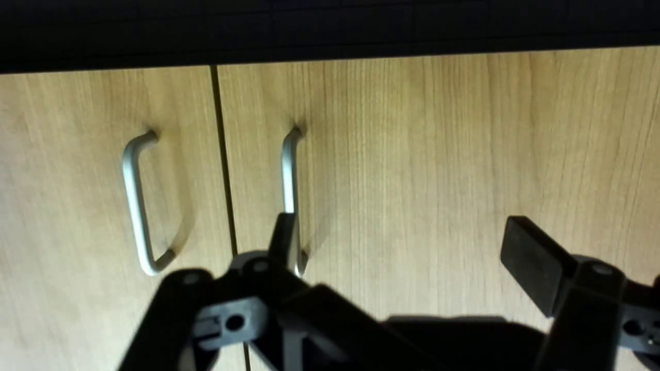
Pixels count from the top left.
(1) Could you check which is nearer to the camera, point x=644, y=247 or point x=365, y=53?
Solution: point x=644, y=247
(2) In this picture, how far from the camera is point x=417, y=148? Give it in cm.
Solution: 25.7
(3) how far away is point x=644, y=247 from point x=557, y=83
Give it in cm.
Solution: 13.2
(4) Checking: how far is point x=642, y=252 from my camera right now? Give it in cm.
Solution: 26.2
